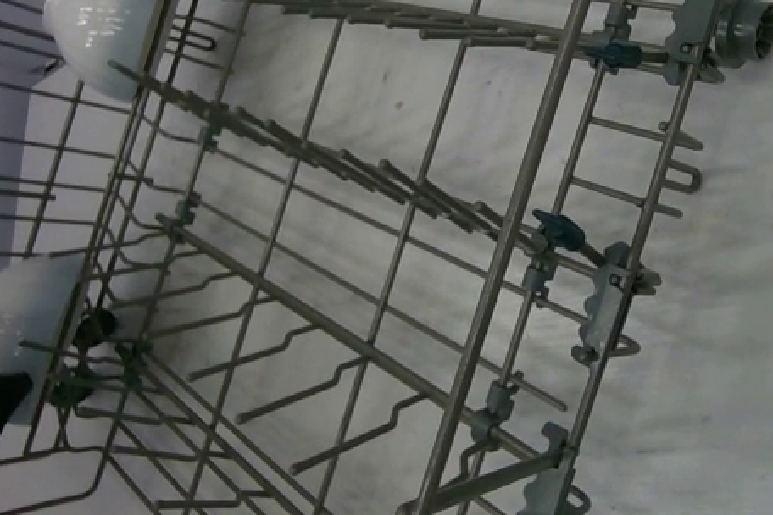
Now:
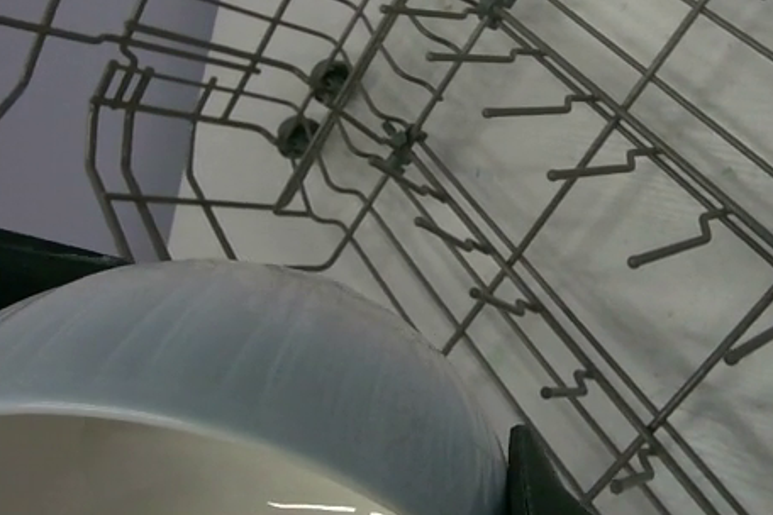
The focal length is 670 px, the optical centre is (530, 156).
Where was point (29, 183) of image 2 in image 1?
out of view
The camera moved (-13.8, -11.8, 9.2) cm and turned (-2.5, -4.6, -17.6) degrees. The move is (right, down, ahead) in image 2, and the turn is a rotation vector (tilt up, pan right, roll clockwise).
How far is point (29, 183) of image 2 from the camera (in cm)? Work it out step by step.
Same point in image 1: out of view, so can't triangulate
Depth by eye: about 60.0 cm
